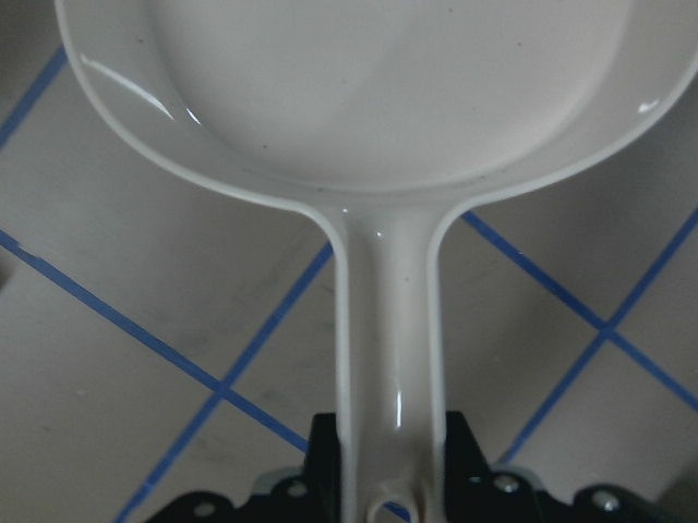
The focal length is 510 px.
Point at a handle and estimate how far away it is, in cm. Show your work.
Pixel: (390, 416)
Edge pixels: (387, 211), (391, 501)
Apparent size = √((391 - 387)² + (501 - 211)²) = 290 px
Physical size ≈ 7.9 cm
Depth = focal length × physical size / apparent size = 510 × 7.9 / 290 = 13.9 cm
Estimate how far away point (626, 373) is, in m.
0.450
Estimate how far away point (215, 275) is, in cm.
40.4
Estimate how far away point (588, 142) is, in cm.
18.0
